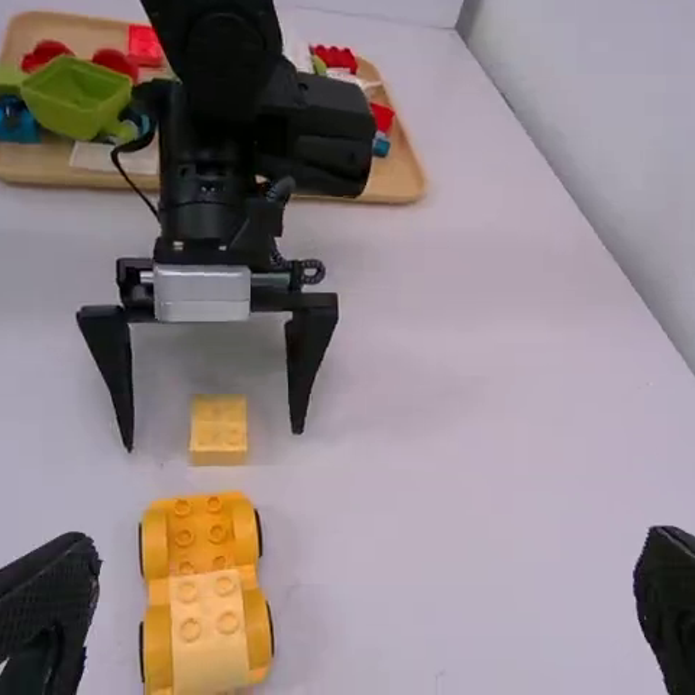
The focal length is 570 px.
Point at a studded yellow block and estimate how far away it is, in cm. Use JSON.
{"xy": [219, 416], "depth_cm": 33.8}
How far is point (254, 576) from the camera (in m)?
0.283
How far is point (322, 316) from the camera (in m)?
0.318
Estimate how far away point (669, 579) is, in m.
0.086
